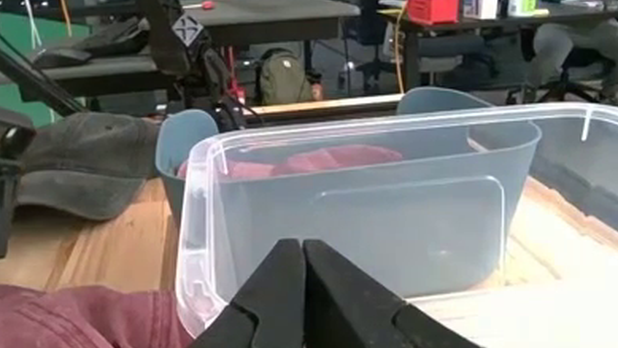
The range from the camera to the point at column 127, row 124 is 60.3 centimeters.
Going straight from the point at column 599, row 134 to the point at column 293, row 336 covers 30.5 centimeters.
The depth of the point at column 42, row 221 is 52.4 centimeters.
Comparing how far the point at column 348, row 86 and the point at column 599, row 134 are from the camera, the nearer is the point at column 599, row 134.
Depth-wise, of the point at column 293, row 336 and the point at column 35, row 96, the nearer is the point at column 293, row 336.
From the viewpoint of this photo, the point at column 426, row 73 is 328.9 centimeters away.
